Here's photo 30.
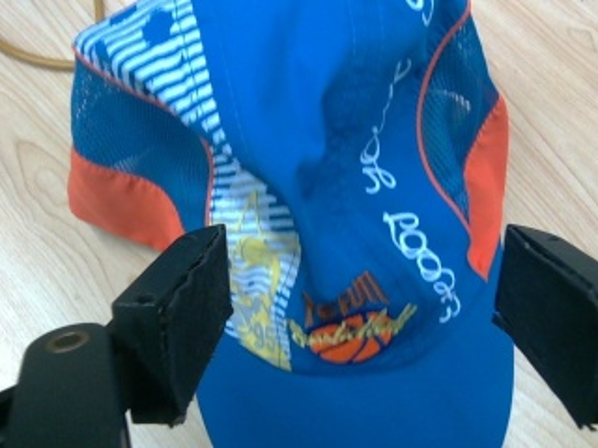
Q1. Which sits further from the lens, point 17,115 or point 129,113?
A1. Point 17,115.

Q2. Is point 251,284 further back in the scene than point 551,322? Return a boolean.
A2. true

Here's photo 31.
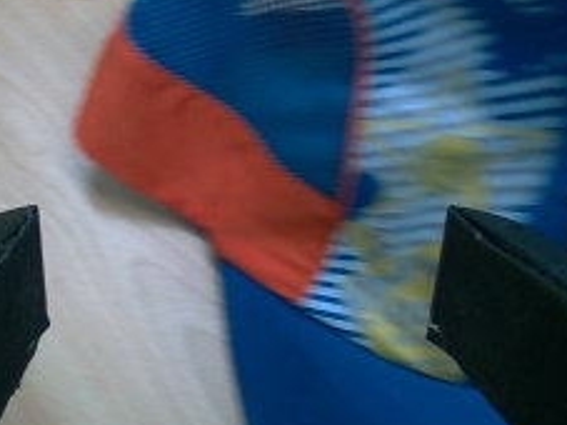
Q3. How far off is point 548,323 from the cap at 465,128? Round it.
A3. Looks like 0.07m.

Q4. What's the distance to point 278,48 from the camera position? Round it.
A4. Depth: 0.14m.

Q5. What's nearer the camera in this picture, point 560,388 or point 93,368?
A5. Should be point 560,388.

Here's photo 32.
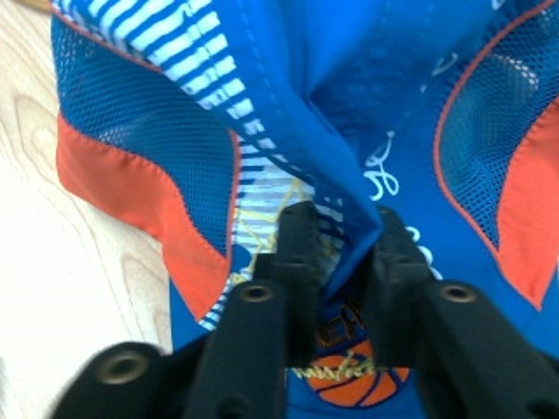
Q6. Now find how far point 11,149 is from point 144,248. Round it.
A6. About 0.08m apart.

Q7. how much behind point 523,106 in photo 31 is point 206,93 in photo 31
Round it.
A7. Something like 0.03m.

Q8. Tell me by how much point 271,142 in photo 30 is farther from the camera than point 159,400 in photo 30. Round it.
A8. 0.04m.

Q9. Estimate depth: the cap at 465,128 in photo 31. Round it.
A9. That's 0.13m.

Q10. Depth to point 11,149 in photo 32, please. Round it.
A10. The depth is 0.19m.

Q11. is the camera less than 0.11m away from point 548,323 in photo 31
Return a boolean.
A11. true

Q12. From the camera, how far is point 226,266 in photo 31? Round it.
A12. The camera is 0.17m from point 226,266 in photo 31.

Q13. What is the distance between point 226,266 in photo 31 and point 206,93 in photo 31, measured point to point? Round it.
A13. ~0.05m

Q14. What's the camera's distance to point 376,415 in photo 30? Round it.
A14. Roughly 0.18m.

